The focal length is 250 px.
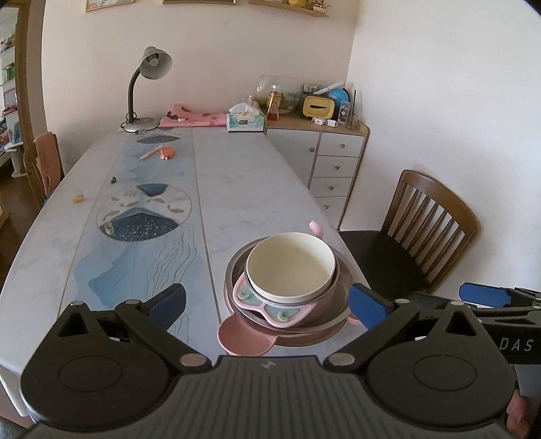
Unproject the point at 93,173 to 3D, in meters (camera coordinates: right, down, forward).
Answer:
(-0.575, -0.170, 0.678)

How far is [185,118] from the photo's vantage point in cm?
119.6

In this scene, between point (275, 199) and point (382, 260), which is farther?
point (382, 260)

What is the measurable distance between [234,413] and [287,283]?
25.6cm

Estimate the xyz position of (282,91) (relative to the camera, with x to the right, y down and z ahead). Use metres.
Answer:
(0.081, -0.728, 1.240)

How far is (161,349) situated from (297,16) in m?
1.590

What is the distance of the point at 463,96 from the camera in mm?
678

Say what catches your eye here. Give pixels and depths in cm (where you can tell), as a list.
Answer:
- metal plate (339, 287)
- tissue box (244, 122): 105.3 cm
- table (233, 188): 68.5 cm
- desk lamp (155, 65): 83.1 cm
- cream bowl (290, 266): 31.9 cm

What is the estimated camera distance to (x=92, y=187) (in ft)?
2.029

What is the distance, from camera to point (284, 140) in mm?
1187

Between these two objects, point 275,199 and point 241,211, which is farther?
point 275,199

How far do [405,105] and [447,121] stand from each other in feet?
0.864

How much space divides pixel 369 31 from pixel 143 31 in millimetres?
1249

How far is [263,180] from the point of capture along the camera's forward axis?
738mm

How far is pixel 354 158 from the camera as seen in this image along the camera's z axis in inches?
54.09

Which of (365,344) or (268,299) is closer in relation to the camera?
(365,344)

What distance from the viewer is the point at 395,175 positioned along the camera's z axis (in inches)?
45.53

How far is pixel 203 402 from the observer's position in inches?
1.74
